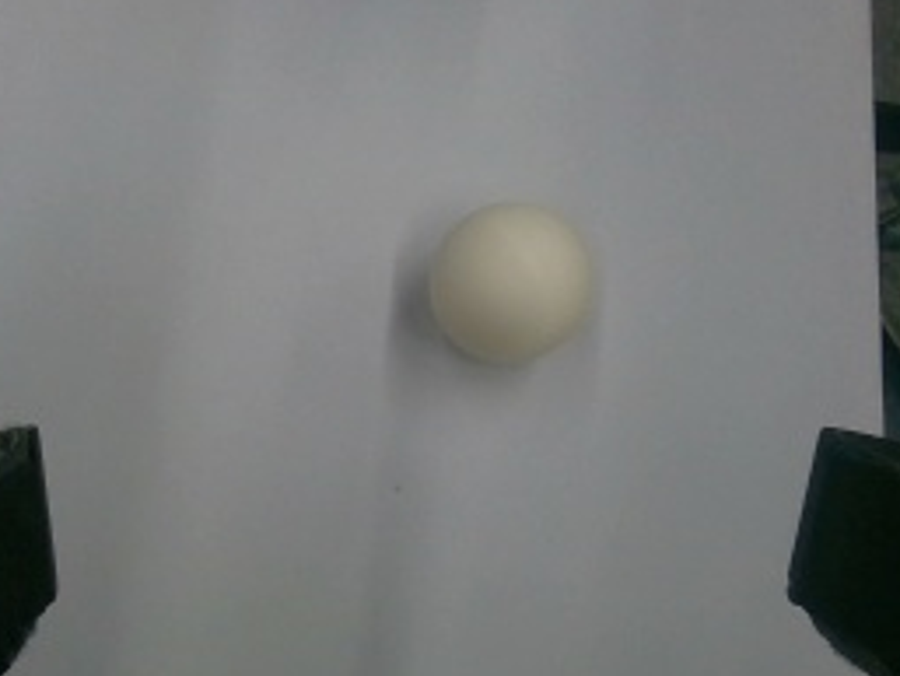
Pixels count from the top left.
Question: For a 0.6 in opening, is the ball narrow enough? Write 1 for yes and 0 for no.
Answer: 0

